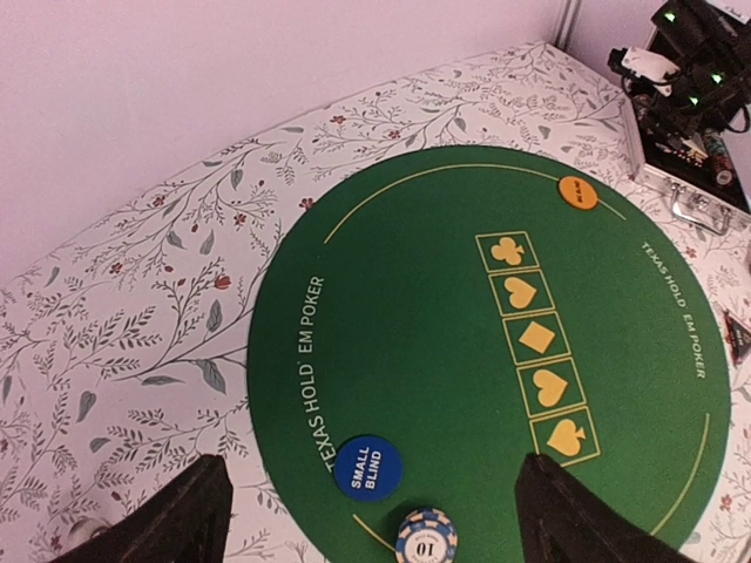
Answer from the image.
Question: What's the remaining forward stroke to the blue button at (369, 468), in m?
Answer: 0.117 metres

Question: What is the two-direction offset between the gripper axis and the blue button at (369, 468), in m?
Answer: Left 0.003 metres and down 0.150 metres

